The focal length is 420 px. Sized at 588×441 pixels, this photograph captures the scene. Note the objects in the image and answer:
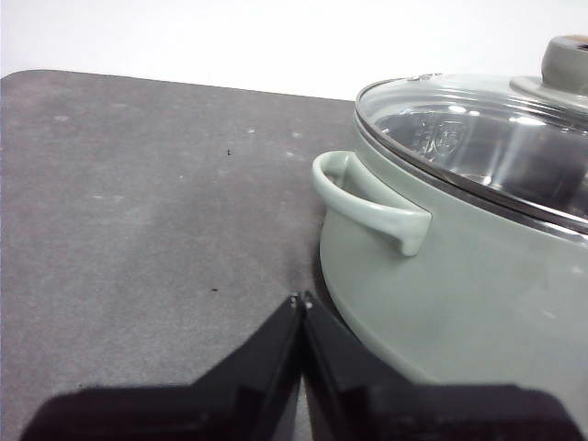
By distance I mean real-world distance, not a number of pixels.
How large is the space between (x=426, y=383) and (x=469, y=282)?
72 mm

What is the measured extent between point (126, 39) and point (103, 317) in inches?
22.71

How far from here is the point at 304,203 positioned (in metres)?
0.43

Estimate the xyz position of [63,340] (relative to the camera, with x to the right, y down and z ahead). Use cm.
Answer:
(-14.3, 7.2, 25.3)

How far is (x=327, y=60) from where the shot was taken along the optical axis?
743 millimetres

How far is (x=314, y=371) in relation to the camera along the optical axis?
0.10 m

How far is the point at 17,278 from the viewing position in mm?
290

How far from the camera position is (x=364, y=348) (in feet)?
0.30

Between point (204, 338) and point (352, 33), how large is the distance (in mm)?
624

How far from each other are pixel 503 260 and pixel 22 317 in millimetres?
280

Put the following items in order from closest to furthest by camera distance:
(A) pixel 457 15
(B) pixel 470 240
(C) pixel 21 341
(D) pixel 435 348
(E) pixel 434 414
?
(E) pixel 434 414 → (B) pixel 470 240 → (D) pixel 435 348 → (C) pixel 21 341 → (A) pixel 457 15

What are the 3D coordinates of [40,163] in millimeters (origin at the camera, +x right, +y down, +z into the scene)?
(-266, -58, 429)

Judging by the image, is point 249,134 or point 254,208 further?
point 249,134

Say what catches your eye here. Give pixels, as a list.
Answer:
- lid [478, 138]

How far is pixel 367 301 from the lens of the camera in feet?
0.83

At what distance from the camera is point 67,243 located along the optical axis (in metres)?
0.33

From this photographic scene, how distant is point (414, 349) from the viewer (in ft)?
0.76

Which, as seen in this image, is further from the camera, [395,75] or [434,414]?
[395,75]
